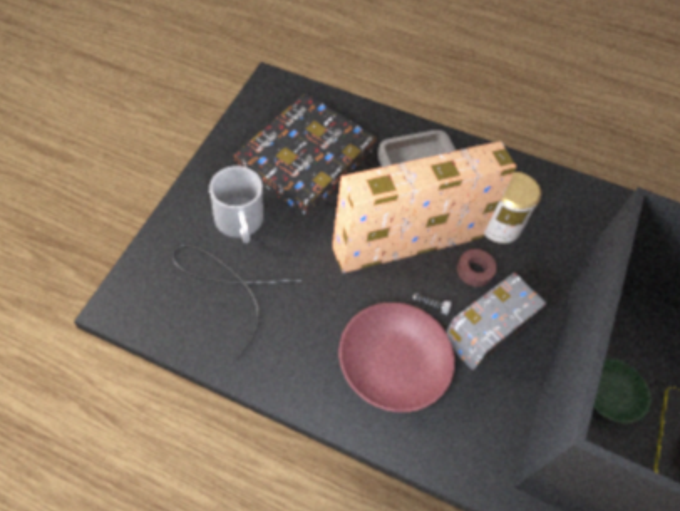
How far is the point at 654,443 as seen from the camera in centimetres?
98.5

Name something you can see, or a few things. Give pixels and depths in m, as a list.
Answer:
- phone (674, 438): 0.983 m
- can (515, 208): 1.056 m

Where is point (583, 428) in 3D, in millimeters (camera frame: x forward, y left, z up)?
(761, -272, -192)

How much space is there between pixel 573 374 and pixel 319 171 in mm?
533

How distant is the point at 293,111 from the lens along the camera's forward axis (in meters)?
1.222

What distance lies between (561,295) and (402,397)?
331 millimetres

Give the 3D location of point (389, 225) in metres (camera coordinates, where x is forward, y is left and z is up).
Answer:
(1.006, -0.075, 0.047)

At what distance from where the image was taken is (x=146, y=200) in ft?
6.571

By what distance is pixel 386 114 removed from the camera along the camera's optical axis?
1281 millimetres

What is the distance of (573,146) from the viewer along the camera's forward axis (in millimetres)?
2246

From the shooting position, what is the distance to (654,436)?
0.990m

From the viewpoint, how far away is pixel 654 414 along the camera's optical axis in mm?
1007

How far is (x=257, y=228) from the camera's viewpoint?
3.673 feet
